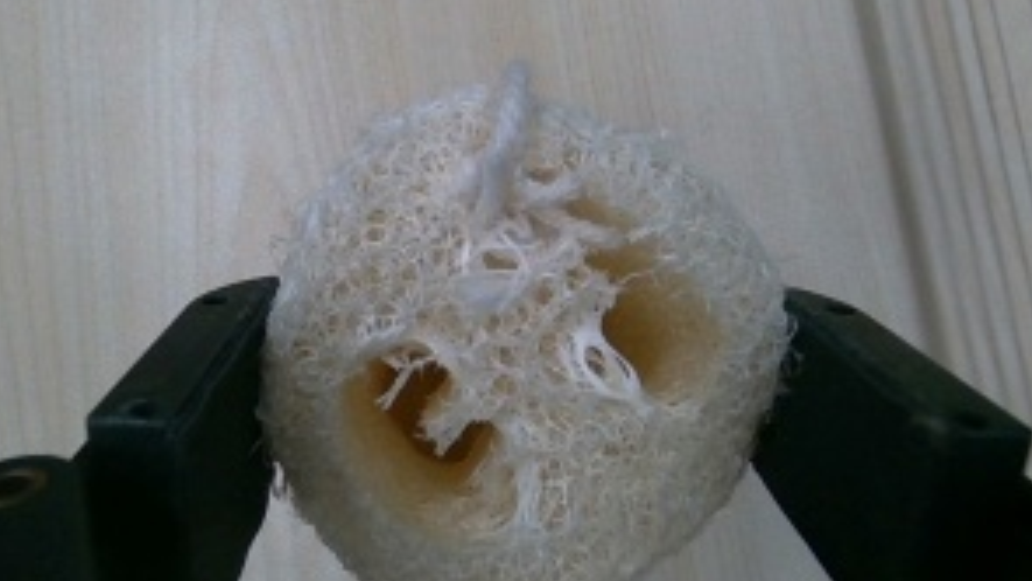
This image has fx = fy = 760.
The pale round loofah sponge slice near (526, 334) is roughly 0.051m across.
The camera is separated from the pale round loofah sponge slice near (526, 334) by 0.071m.
